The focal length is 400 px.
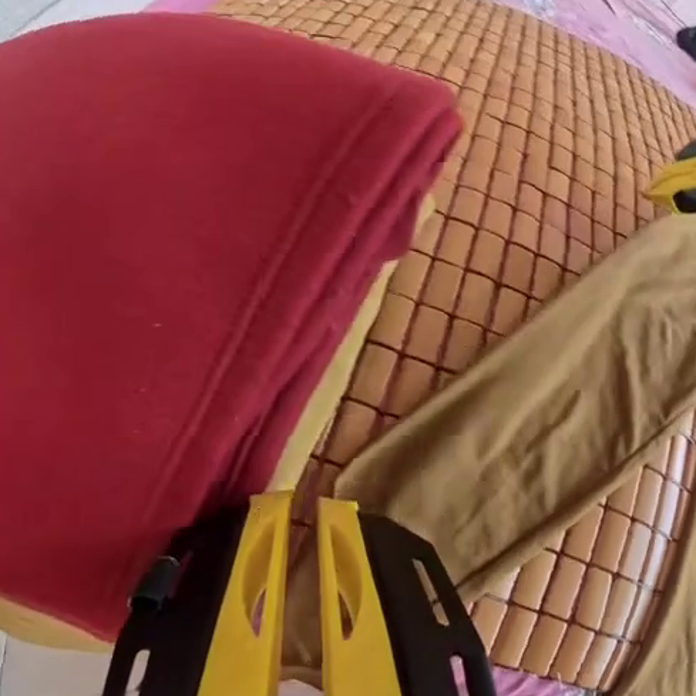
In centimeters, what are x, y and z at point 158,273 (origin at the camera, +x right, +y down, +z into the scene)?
(-5.2, -2.4, 10.8)

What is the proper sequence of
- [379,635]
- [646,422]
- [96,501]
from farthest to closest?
1. [646,422]
2. [96,501]
3. [379,635]

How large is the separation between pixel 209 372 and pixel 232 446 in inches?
0.97

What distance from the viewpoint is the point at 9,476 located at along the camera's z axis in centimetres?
8.7

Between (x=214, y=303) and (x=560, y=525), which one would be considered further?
(x=560, y=525)

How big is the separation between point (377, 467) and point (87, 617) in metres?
0.16

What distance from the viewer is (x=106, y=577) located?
0.10 m

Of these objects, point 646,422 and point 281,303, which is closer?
point 281,303

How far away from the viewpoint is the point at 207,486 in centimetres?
11.4

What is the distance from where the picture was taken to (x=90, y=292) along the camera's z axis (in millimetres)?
102

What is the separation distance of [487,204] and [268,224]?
0.24 metres

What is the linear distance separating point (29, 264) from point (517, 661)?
0.30 meters

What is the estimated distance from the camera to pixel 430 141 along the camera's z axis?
0.12 metres

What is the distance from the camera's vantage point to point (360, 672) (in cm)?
5.5

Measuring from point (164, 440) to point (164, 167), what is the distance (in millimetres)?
80

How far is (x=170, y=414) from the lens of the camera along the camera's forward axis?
0.11 m

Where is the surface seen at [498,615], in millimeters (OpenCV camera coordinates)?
(95, 149, 191)

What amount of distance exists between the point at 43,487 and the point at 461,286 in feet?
0.83

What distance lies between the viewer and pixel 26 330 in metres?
0.10

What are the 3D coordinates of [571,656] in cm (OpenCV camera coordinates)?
(15.3, 18.0, 18.2)

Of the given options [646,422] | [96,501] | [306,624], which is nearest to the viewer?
[96,501]

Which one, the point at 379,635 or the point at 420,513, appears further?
the point at 420,513

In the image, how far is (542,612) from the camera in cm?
19.4
